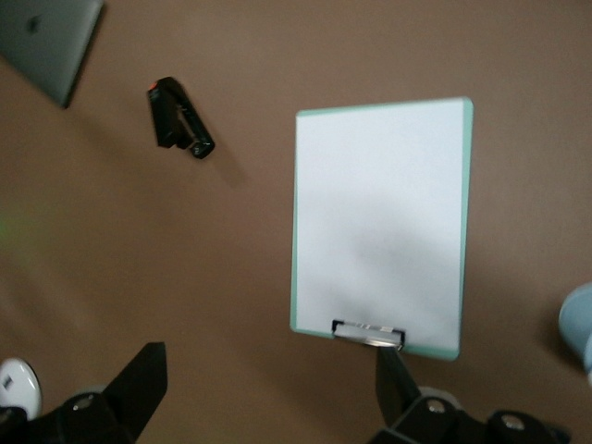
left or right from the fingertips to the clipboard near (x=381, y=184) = right
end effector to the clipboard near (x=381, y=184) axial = 30 cm
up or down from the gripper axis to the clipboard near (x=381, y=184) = up
